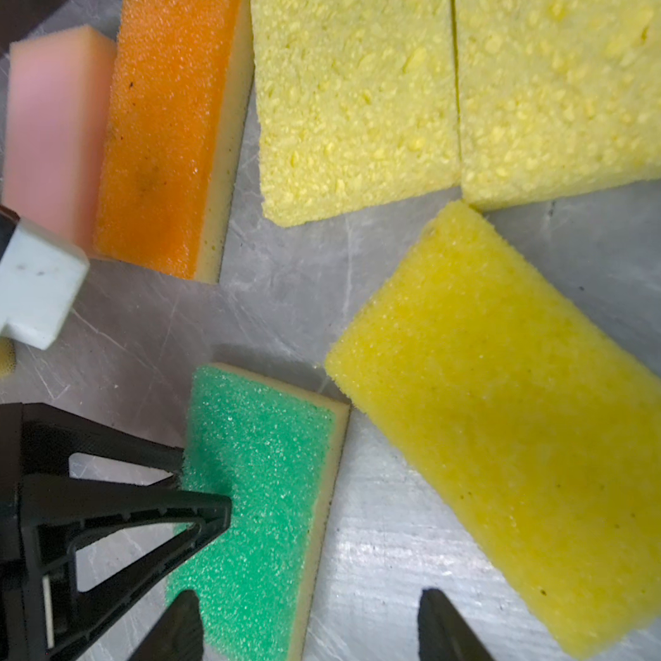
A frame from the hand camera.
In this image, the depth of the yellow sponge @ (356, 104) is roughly 5.8in.
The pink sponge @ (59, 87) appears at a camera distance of 8.2in.
